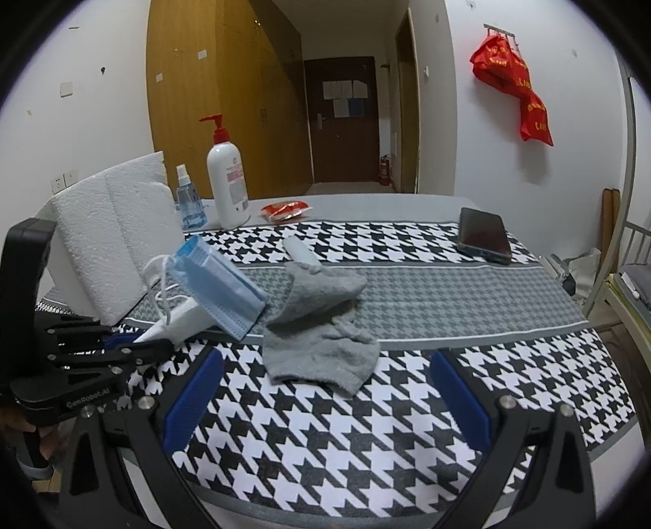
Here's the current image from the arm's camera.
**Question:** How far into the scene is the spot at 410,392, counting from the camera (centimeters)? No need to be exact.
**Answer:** 14

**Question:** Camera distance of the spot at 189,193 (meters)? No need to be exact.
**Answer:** 0.41

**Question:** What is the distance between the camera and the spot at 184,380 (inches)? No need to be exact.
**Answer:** 3

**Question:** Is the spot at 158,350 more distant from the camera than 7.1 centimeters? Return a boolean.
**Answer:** true

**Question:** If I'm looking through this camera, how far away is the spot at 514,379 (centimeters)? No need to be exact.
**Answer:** 13

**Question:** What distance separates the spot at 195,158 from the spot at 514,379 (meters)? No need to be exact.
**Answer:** 1.73

